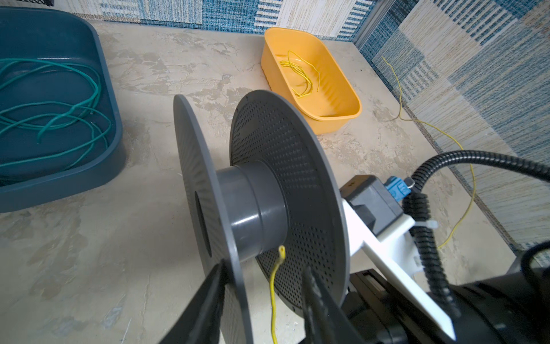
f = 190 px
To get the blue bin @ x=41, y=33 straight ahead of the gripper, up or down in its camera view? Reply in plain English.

For the fingers to point right at the blue bin @ x=41, y=33, the wrist-cam view says move up.

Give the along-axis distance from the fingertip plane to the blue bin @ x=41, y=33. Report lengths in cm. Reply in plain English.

In the gripper's forward direction, the gap from the tips to the blue bin @ x=41, y=33 measures 26.0 cm.

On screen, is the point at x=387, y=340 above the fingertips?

No.

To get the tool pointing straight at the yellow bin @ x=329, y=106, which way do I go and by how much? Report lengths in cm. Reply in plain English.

To center the yellow bin @ x=329, y=106 on the tool axis, the gripper moves 16.2 cm right and 0.1 cm up.

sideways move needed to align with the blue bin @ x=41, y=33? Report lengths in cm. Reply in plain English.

Laterally, the blue bin @ x=41, y=33 lies away from the gripper tips by 30.8 cm left.

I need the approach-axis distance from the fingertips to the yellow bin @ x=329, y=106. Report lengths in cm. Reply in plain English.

For the fingertips to be even with the yellow bin @ x=329, y=106, the arm must advance 40.7 cm.

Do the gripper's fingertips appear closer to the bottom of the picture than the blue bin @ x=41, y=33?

Yes.

